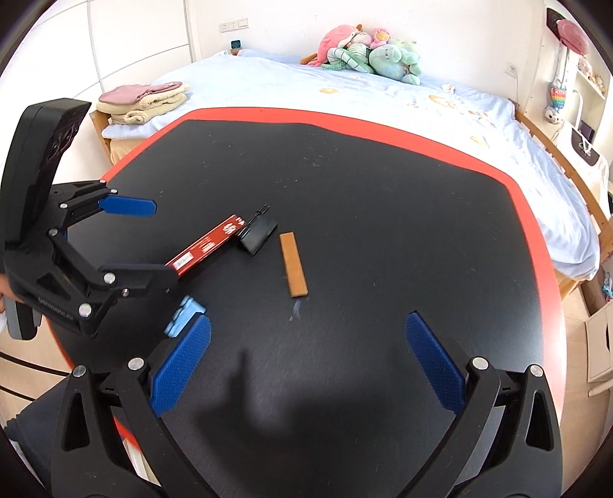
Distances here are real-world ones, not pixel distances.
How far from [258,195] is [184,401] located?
0.682ft

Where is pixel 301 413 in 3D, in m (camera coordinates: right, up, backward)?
(-0.003, -0.105, -0.124)

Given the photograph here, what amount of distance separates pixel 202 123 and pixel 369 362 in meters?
0.477

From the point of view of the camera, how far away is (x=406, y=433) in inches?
4.33

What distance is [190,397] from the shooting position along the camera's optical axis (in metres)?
0.126

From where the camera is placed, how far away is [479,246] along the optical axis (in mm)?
202

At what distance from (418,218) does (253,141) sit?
0.257 m

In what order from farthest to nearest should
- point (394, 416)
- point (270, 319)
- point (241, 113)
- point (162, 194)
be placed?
point (241, 113), point (162, 194), point (270, 319), point (394, 416)

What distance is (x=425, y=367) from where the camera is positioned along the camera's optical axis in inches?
3.34

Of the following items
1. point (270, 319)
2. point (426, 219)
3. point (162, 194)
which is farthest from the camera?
point (162, 194)

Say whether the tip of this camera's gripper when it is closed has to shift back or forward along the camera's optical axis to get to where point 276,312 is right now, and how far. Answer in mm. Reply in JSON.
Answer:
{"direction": "forward", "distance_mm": 39}

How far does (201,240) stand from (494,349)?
27.1cm

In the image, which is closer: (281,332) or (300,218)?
(281,332)

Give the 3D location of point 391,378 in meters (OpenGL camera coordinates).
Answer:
(0.058, -0.089, -0.136)

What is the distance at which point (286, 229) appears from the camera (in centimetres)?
21.6

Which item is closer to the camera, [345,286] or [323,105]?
[345,286]

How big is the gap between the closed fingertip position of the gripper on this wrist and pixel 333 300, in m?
0.048

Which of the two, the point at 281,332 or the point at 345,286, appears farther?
the point at 345,286

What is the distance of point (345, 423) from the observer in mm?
119

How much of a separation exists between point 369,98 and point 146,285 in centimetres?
79.9

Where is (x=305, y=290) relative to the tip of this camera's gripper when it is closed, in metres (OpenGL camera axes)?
(-0.002, 0.005, -0.046)

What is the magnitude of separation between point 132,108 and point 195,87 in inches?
11.68

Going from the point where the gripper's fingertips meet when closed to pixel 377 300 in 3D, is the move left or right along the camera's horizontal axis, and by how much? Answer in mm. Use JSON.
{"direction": "right", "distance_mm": 53}

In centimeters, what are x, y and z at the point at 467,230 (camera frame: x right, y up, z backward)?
(17.9, 2.1, -21.6)

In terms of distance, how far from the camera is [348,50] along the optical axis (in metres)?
0.885

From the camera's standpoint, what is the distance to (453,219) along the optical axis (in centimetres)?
22.4

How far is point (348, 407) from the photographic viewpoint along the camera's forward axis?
0.125m
